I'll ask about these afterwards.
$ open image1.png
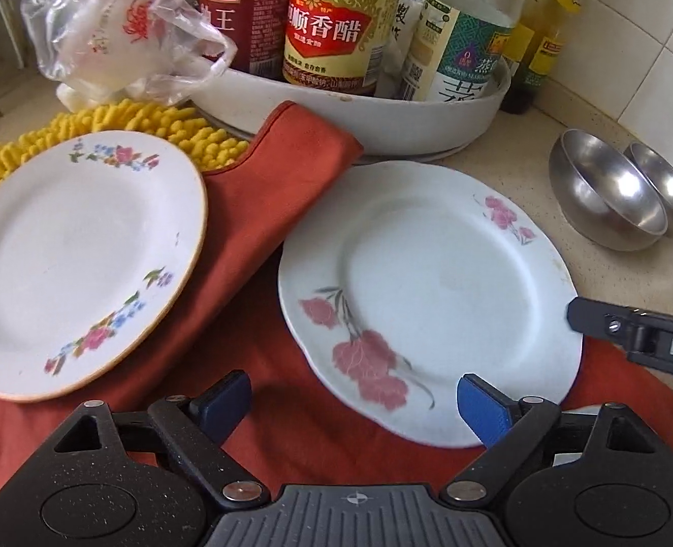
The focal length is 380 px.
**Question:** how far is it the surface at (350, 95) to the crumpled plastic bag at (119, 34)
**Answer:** About 17.4 centimeters, straight-line.

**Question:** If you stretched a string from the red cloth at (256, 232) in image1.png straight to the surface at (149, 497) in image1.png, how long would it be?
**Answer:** About 13.7 centimeters.

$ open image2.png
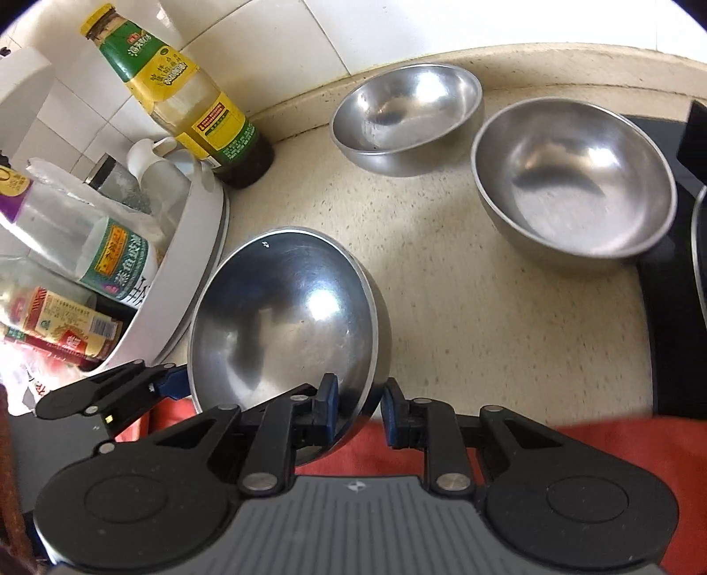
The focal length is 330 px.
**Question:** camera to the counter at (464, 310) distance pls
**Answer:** I'd say 18.6 centimeters.

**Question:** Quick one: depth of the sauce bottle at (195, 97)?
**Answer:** Around 23.3 centimeters.

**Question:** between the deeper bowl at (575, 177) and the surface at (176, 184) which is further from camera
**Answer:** The surface at (176, 184) is more distant.

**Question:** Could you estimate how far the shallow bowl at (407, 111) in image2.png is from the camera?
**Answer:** Roughly 23.0 centimeters from the viewpoint.

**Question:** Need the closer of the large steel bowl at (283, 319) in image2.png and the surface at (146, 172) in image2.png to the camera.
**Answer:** The large steel bowl at (283, 319) in image2.png is in front.

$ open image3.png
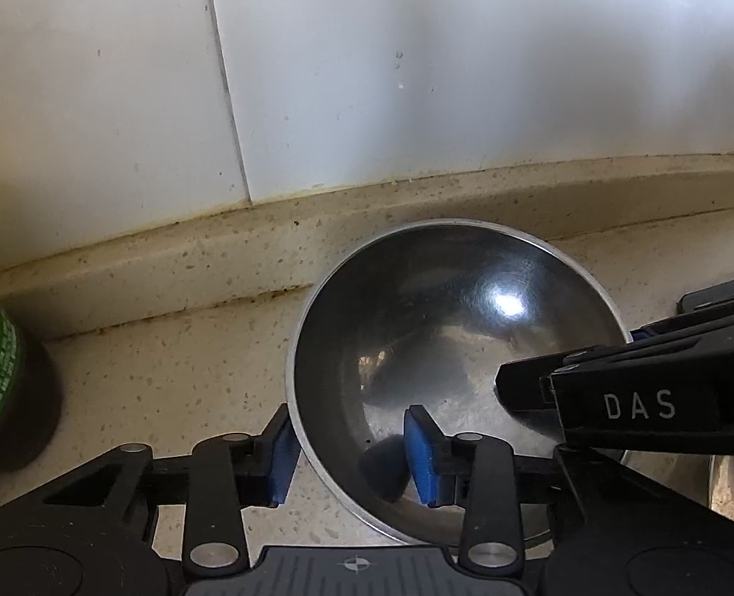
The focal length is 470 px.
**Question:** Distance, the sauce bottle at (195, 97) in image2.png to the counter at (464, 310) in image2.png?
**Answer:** That's roughly 29.3 centimeters.

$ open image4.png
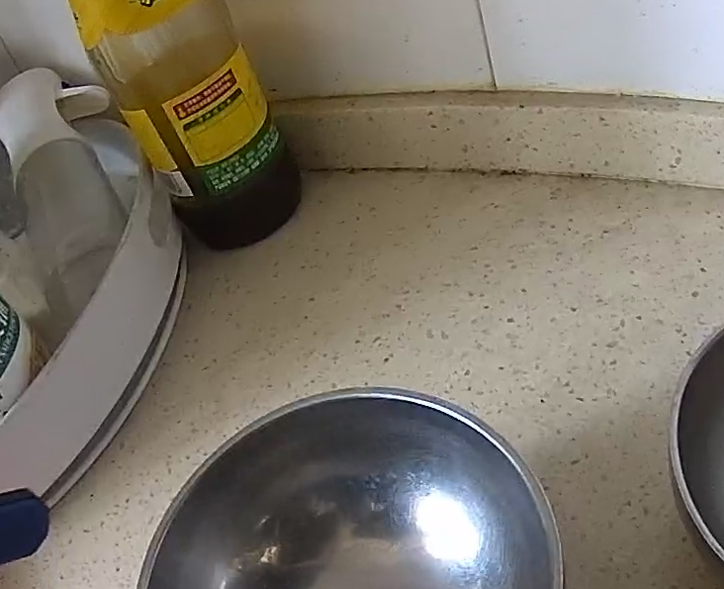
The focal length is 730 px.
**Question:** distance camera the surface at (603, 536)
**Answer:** Roughly 23.4 centimeters.

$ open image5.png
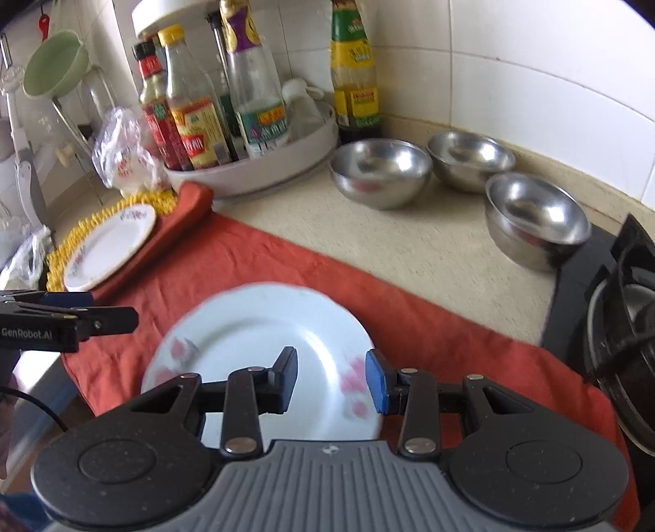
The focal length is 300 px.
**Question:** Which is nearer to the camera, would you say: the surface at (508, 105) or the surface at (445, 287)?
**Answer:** The surface at (445, 287) is closest.

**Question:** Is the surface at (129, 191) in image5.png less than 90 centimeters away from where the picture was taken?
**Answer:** Yes.

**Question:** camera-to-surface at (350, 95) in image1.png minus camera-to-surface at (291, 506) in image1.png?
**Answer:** The surface at (350, 95) in image1.png sits 15.1 centimeters further back.

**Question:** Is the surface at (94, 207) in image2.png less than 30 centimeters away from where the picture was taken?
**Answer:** Yes.

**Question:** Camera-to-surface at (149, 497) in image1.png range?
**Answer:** That's 5.3 centimeters.

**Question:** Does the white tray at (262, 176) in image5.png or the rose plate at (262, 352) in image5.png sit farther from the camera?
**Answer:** Looks like the white tray.

